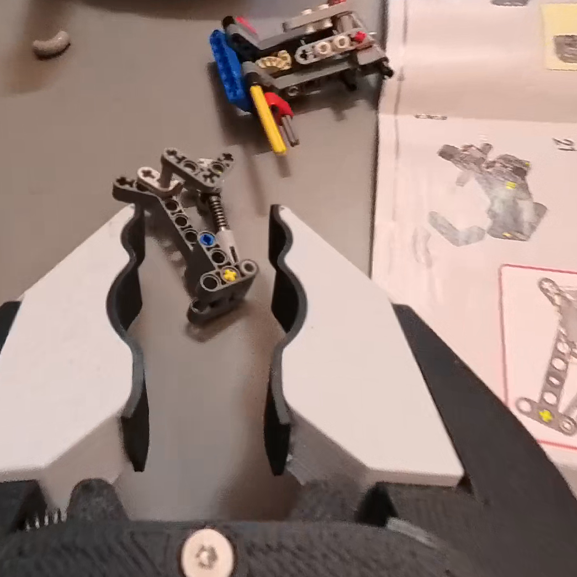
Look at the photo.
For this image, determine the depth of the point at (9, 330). 7.7 cm
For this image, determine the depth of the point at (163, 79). 21.5 cm
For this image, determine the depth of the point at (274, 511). 15.1 cm
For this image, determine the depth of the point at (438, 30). 20.6 cm
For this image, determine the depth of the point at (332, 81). 20.0 cm
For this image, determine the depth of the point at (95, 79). 21.5 cm
